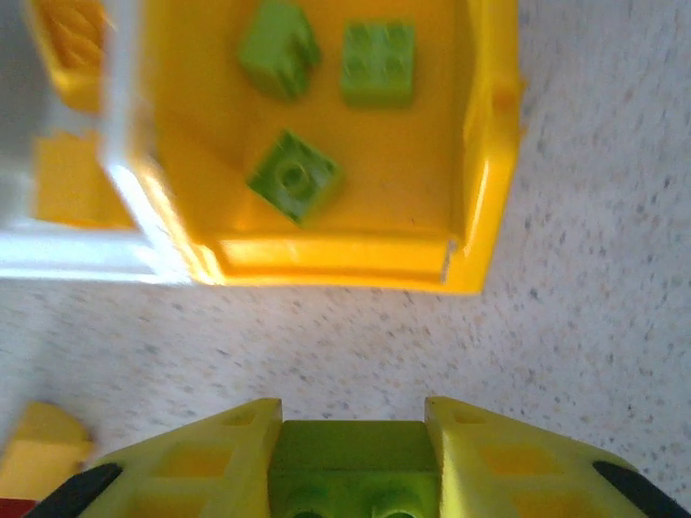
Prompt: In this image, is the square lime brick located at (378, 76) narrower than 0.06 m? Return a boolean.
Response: True

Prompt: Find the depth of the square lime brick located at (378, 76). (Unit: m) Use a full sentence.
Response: From where the picture was taken, the square lime brick located at (378, 76) is about 0.183 m away.

